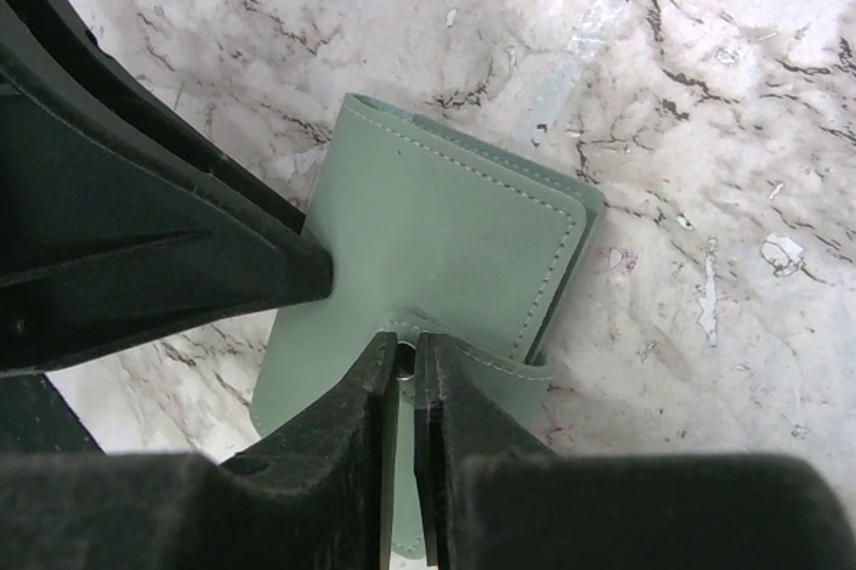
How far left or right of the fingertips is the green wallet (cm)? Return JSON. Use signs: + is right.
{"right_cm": 1.0}
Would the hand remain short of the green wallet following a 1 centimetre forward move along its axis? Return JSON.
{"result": true}
